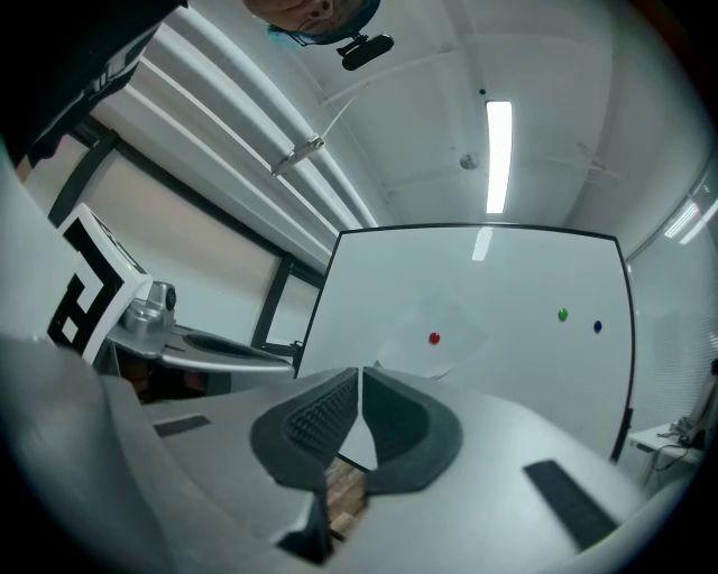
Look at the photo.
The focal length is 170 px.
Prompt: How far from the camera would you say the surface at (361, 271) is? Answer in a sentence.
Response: The surface at (361, 271) has a depth from the camera of 660 mm.

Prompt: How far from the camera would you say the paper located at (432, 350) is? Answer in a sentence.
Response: The paper located at (432, 350) has a depth from the camera of 435 mm.

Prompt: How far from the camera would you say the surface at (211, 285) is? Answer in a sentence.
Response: The surface at (211, 285) has a depth from the camera of 1020 mm.

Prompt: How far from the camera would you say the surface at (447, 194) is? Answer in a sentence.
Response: The surface at (447, 194) has a depth from the camera of 2030 mm.

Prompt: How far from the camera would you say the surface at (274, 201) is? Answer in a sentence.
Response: The surface at (274, 201) has a depth from the camera of 1044 mm.

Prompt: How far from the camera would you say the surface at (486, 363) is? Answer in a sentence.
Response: The surface at (486, 363) has a depth from the camera of 352 mm.

